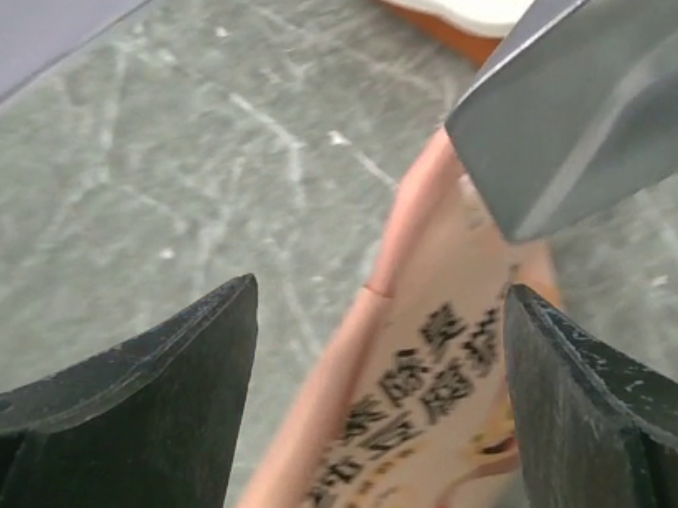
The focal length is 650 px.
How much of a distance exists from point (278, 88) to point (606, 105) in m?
0.502

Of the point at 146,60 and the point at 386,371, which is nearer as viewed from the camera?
the point at 386,371

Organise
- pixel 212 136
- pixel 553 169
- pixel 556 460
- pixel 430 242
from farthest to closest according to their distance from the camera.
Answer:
pixel 212 136, pixel 430 242, pixel 553 169, pixel 556 460

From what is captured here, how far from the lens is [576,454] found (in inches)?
3.41

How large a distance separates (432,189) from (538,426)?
96 mm

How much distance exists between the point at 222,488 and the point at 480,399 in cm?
20.1

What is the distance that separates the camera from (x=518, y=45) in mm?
137

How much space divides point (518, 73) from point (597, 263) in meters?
0.378

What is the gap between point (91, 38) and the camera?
0.714m

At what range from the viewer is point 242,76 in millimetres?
643

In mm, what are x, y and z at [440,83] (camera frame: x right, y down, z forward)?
(94, -158, 586)

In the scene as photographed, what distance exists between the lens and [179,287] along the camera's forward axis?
1.818ft

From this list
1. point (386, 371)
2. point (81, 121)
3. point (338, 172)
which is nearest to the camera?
point (386, 371)

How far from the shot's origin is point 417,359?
0.274 meters

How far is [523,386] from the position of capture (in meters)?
0.123

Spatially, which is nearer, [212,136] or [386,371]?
[386,371]

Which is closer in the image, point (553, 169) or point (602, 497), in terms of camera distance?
point (602, 497)

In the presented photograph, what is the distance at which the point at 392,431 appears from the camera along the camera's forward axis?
285mm

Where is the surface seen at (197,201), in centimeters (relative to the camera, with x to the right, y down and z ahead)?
(-12.4, -4.8, 58.8)

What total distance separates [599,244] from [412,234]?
340mm

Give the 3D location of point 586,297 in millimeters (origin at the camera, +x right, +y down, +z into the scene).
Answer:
(185, 32, 471)

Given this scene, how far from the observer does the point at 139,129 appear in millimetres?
641
